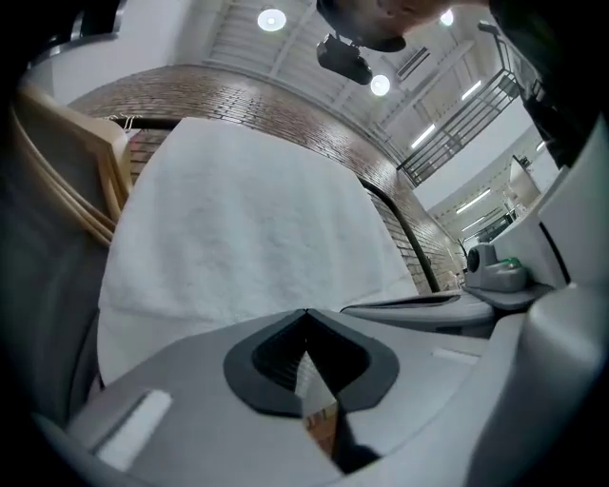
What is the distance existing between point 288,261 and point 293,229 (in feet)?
0.131

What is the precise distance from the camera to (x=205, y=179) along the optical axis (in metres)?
0.132

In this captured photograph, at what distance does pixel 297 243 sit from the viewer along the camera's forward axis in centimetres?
16.2

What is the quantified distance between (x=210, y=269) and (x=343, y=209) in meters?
0.210

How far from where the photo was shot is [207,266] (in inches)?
4.07

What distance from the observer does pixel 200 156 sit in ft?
0.457

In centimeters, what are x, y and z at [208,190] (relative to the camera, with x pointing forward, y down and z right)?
(13.0, -5.5, -10.2)

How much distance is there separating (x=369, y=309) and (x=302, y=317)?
0.048 metres

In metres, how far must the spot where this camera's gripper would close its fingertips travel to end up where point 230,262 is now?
0.081

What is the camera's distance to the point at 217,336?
65 mm

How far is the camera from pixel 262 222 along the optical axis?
5.87 inches

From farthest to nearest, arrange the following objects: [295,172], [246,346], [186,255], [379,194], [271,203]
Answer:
[379,194], [295,172], [271,203], [186,255], [246,346]

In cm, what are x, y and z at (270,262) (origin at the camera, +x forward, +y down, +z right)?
(13.5, 1.9, -3.3)

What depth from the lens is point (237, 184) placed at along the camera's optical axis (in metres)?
0.152

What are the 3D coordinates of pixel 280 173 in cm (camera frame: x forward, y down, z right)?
(19.7, -10.1, -3.7)

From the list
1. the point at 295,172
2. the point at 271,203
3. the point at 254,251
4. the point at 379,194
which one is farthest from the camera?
the point at 379,194

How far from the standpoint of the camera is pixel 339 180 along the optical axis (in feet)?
0.912

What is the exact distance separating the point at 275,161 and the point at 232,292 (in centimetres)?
19.5

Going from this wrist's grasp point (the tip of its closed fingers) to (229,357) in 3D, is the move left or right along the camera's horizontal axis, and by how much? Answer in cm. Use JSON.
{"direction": "left", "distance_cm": 4.2}

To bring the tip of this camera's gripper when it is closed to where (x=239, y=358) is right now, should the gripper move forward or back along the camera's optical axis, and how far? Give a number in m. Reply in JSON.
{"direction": "back", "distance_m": 0.059}

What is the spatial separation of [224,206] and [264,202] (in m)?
0.046

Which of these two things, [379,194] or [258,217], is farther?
[379,194]

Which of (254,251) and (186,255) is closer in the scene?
(186,255)

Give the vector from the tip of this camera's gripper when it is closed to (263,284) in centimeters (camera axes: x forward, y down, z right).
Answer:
(1.2, -1.6, -4.6)

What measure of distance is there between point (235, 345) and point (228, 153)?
0.214 m

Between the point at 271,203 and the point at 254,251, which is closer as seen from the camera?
the point at 254,251

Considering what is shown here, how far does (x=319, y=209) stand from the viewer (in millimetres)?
206
